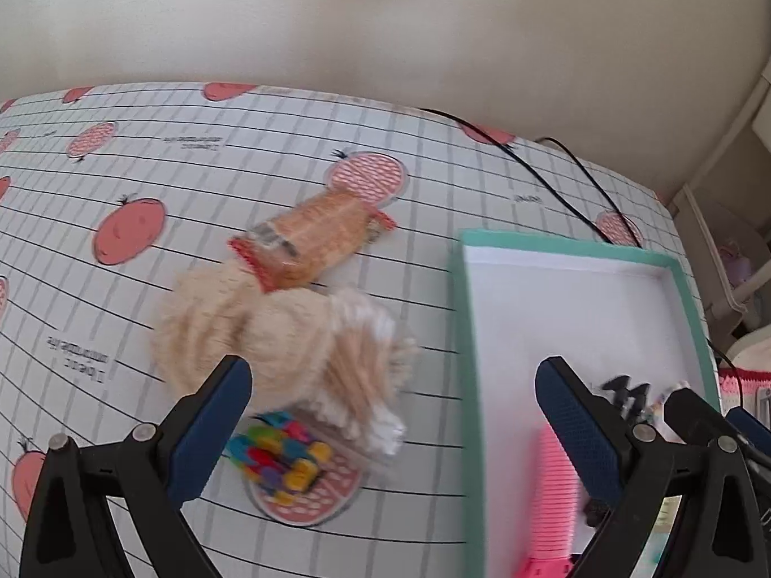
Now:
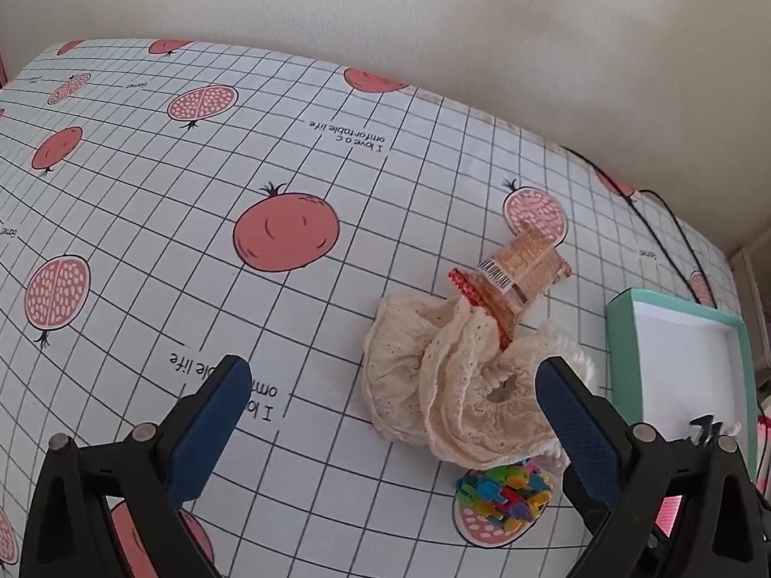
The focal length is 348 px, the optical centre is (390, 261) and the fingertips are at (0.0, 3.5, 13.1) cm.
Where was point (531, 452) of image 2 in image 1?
[258, 406]
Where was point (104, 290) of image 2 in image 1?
[15, 297]
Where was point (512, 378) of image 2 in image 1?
[244, 327]
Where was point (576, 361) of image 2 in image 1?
[358, 315]
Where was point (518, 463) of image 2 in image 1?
[260, 420]
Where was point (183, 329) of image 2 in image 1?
[57, 317]
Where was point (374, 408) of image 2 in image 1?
[160, 367]
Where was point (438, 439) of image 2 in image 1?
[183, 388]
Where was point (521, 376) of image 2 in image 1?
[249, 327]
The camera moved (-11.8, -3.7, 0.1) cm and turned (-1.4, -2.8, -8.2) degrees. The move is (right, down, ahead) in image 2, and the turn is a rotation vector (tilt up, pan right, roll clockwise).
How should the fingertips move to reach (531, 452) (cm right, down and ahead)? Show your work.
In image 1: (258, 406)
Lens distortion: too large to triangulate
Depth by eye ≈ 12.9 cm
Right of the camera ≈ 6.3 cm
Down from the camera ≈ 8.5 cm
Offset = (right, down, depth) - fingertips = (6.3, 8.5, 12.9) - (0.0, 3.5, 13.1) = (6.3, 5.0, -0.2) cm
Between the fingers? no
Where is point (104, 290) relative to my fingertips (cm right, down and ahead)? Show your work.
In image 1: (15, 297)
Lens distortion: too large to triangulate
Depth by eye ≈ 16.9 cm
Right of the camera ≈ -18.6 cm
Down from the camera ≈ 1.9 cm
Offset = (right, down, depth) - fingertips = (-18.6, 1.9, 16.9) - (0.0, 3.5, 13.1) = (-18.6, -1.6, 3.8) cm
Between the fingers? no
